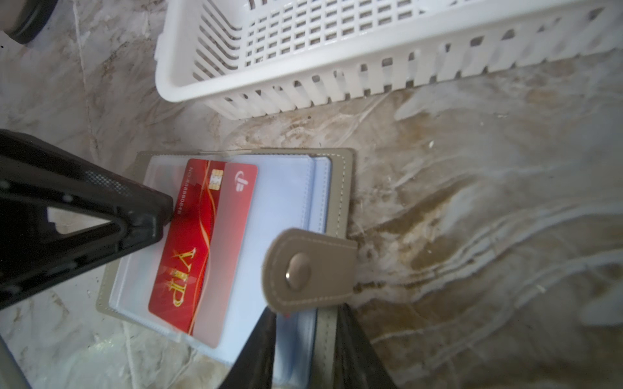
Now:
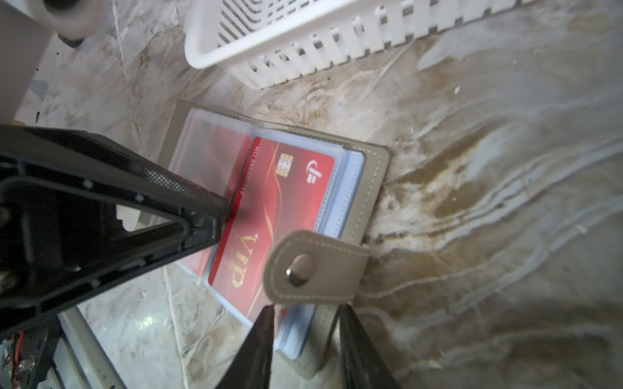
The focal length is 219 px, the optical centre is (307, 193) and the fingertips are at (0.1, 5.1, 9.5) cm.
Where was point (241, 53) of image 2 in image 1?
[218, 93]
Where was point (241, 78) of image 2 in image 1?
[217, 109]
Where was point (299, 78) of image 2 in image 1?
[278, 114]
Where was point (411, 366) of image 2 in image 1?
out of view
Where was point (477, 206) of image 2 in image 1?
[450, 260]
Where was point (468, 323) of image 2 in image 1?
[443, 379]
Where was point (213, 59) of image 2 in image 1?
[186, 95]
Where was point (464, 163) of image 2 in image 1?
[438, 217]
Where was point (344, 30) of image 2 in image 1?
[326, 77]
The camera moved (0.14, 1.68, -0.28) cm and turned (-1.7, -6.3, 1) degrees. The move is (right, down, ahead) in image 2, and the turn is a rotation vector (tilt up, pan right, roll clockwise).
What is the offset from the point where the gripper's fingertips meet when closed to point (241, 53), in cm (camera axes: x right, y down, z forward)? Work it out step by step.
Same point in image 1: (218, 93)
Lens distortion: small, but non-square pixels can throw off triangulation
Depth ~ 10.4 cm
Right of the camera ~ -3.1 cm
Down from the camera ~ -6.2 cm
Offset = (right, down, depth) - fingertips = (-3.1, -6.2, 10.4) - (0.1, 5.1, 9.5) = (-3.2, -11.3, 0.9) cm
Is that point where the fingertips would close? no
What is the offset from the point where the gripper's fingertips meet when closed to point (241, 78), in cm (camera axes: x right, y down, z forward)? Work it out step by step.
Same point in image 1: (217, 109)
Lens distortion: small
Without the rotation = (217, 109) rotated by (1.7, 6.3, -1) degrees = (242, 106)
Disparity in y = 106 - 78 = 28 px
Pixels from centre = 106 - 193 = -87 px
Depth = (focal length * move down - pixels from centre * move ahead) / disparity = (219 * 1.68 - (-87) * (-0.28)) / 28 = (367.92 - 24.36) / 28 = 343.56 / 28 = 12.3 cm
Right of the camera ~ -3.7 cm
Down from the camera ~ -6.0 cm
Offset = (right, down, depth) - fingertips = (-3.7, -6.0, 12.3) - (0.1, 5.1, 9.5) = (-3.8, -11.1, 2.8) cm
Is that point where the fingertips would close? no
